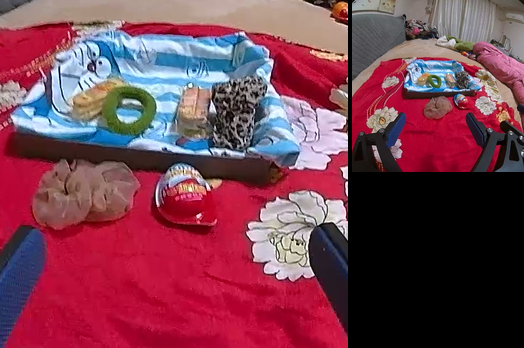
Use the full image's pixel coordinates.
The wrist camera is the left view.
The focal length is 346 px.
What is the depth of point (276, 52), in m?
0.534
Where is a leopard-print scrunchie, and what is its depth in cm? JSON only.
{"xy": [236, 109], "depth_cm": 38.5}
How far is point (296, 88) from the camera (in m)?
0.507
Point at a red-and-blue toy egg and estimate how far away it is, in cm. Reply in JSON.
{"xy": [187, 193], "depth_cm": 30.9}
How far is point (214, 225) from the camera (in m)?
0.318
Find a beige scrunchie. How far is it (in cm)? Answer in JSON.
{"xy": [85, 190], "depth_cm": 29.9}
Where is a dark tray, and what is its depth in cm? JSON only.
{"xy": [127, 157], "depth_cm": 37.4}
